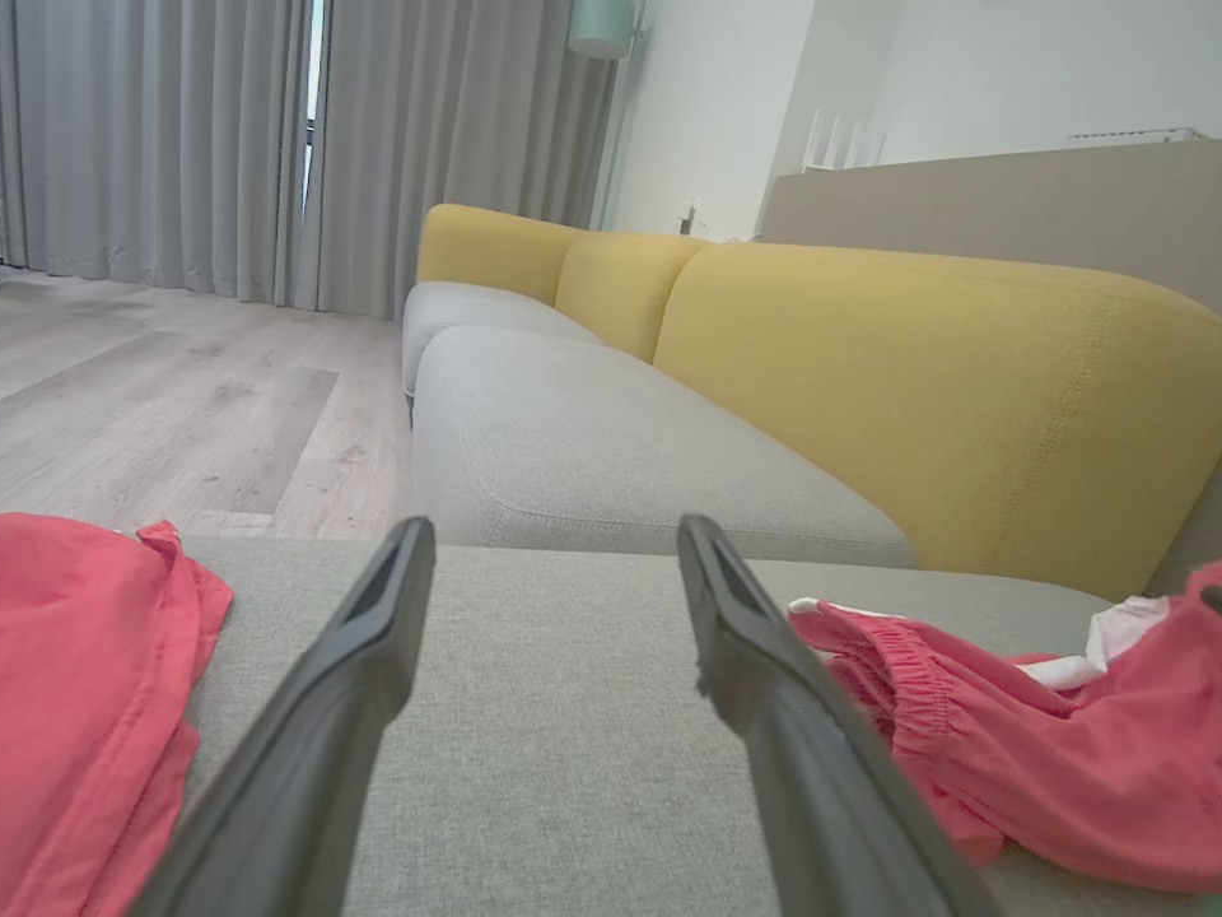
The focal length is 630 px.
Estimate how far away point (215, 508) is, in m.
1.153
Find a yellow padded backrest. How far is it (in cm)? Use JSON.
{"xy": [1006, 392], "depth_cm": 71.0}
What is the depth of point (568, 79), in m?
3.212
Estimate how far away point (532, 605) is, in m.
0.363
